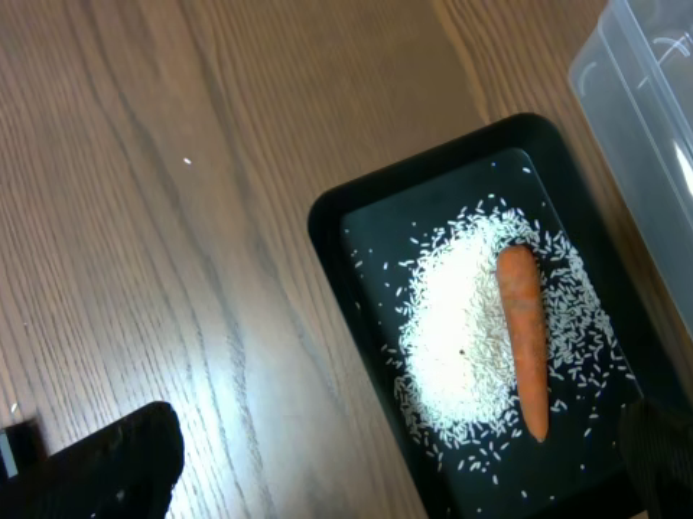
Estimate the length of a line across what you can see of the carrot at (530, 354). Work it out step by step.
Real span ≈ 13.8 cm
Edge pixels: (513, 247), (545, 439)
Apparent span = √((545 - 513)² + (439 - 247)²) = 195 px
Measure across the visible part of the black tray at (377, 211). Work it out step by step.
Real span ≈ 20.1 cm
Edge pixels: (379, 396), (633, 288)
Apparent span = √((633 - 379)² + (396 - 288)²) = 276 px
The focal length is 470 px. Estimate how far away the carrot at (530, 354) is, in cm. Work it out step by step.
Distance from the camera = focal length × real span / apparent span = 470 × 13.8 / 195 = 33.3 cm
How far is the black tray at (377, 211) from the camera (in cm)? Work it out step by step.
Distance from the camera = focal length × real span / apparent span = 470 × 20.1 / 276 = 34.2 cm
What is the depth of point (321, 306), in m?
0.343
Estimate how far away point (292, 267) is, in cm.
34.6
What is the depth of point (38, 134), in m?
0.352
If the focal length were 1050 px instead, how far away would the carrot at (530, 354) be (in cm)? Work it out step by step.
Distance from the camera = focal length × real span / apparent span = 1050 × 13.8 / 195 = 74.3 cm
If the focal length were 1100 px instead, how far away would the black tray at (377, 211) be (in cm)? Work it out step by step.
Distance from the camera = focal length × real span / apparent span = 1100 × 20.1 / 276 = 80.1 cm
